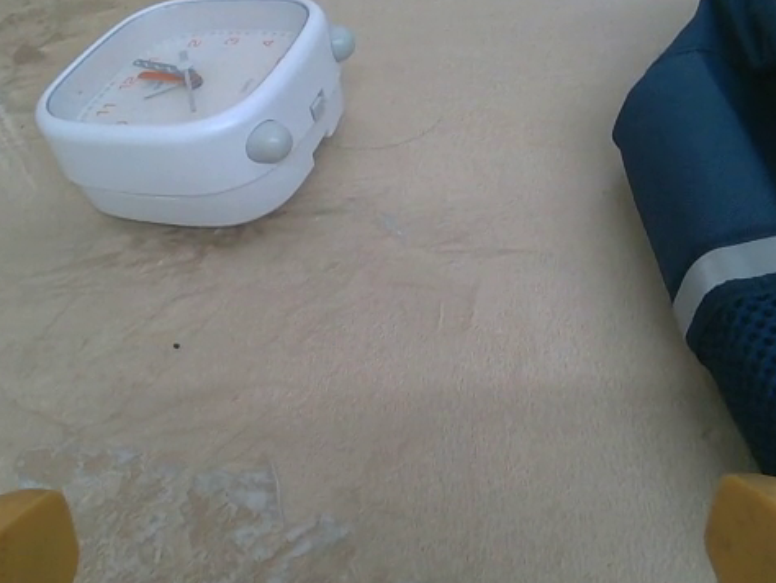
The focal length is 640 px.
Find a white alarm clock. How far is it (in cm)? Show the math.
Location: (226, 92)
Opposite edges: (36, 109), (342, 109)
Size in the image = 342 − 36 = 306 px
Real size ≈ 10.2 cm
Depth = focal length × real size ÷ size in the image = 640 × 10.2 ÷ 306 = 21.3 cm
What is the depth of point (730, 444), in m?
0.165
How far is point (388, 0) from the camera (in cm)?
31.8
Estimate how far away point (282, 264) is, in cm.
21.2
